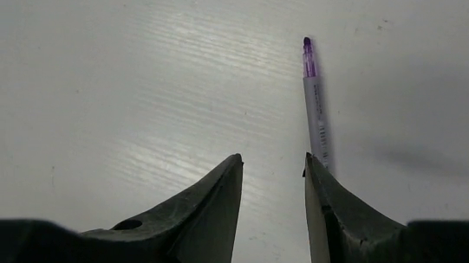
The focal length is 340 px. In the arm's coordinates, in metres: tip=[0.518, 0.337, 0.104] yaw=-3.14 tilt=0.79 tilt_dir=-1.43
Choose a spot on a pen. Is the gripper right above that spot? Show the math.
Pen: at (313, 93)
Going straight down, the gripper lands at: (294, 136)
Error right in the image ≈ 0.013 m
Error up in the image ≈ 0.029 m
Image right, in the arm's axes = (cos(yaw), sin(yaw)) = (cos(-3.14), sin(-3.14)) = (-1.000, -0.002)
Image up, in the arm's axes = (-sin(yaw), cos(yaw)) = (0.002, -1.000)
Move = error right · image right + error up · image up = 0.013 · (-1.000, -0.002) + 0.029 · (0.002, -1.000) = (-0.013, -0.029) m
New position = tip + move = (0.518, 0.337) + (-0.013, -0.029) = (0.505, 0.308) m
Length of the move = √((-0.013)² + (-0.029)²) = 0.032 m
Lined up (within 0.02 m)? 0.032 ≥ 0.02, so no
